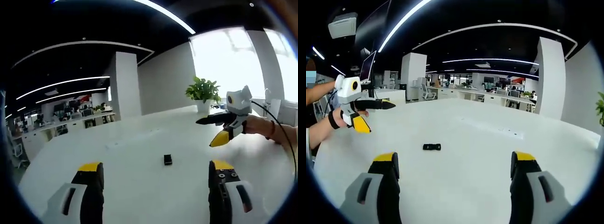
please estimate depth for the large white table @ column 125, row 149
A: 864 mm B: 307 mm C: 515 mm
=> B
Find the distance between the potted plant @ column 201, row 92 and the camera.
A: 361 mm B: 1621 mm C: 765 mm
=> C
how far away is pixel column 102, row 74 from the camera in this shot
A: 3543 mm B: 7219 mm
=> A
Tell me the distance between the camera and the black plastic buckle @ column 168, row 159.
A: 223 mm B: 388 mm
=> A
What distance is pixel column 108, row 132 from the camera at?
A: 514 mm B: 810 mm
=> A
Could you tell me how far apart the potted plant @ column 201, row 92 and the large white table @ column 125, row 149 really are?
A: 2025 mm B: 1235 mm C: 753 mm D: 459 mm
=> C
Is pixel column 187, row 73 set back farther from the camera than pixel column 77, row 149?
A: Yes B: No
=> A
camera to pixel column 177, row 155 distance pls
A: 874 mm B: 465 mm C: 247 mm
=> C
